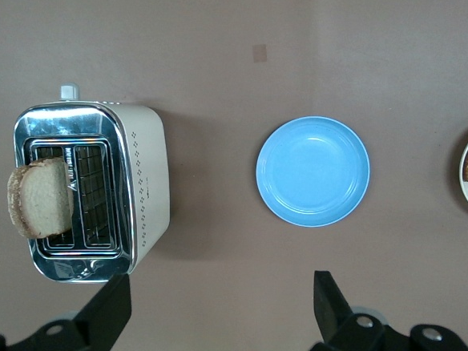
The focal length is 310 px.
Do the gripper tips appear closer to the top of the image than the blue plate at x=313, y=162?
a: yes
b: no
b
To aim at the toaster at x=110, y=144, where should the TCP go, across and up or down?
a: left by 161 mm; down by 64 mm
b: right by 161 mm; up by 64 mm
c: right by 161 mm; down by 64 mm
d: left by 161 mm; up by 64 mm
d
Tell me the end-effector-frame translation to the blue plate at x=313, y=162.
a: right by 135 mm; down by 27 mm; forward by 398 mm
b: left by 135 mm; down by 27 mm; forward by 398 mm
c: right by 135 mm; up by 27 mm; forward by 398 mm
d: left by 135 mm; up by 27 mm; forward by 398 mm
c
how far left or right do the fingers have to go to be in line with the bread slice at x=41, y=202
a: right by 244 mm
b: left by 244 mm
b
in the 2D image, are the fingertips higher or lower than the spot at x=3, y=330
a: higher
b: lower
a
